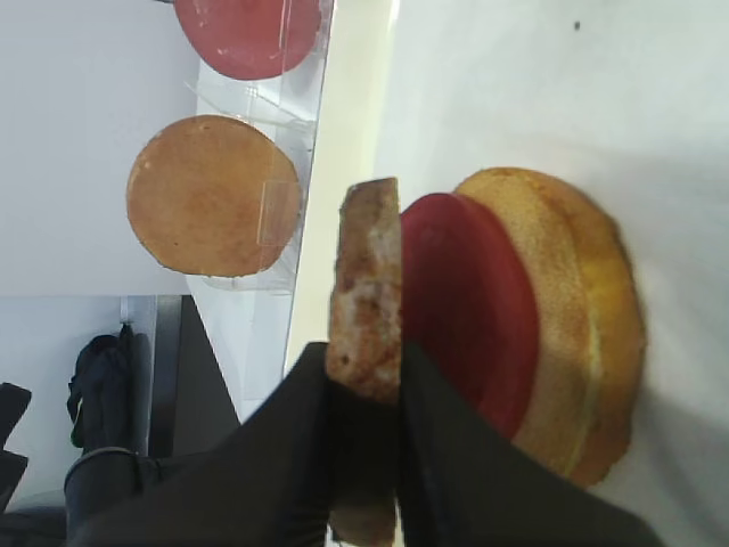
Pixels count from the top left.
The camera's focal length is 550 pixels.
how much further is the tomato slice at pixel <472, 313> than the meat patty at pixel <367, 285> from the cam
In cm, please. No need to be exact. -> 5 cm
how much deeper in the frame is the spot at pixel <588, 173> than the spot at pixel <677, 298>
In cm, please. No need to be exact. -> 2 cm
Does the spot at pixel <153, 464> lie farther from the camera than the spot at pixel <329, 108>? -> yes
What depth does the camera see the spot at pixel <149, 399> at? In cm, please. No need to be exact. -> 96 cm
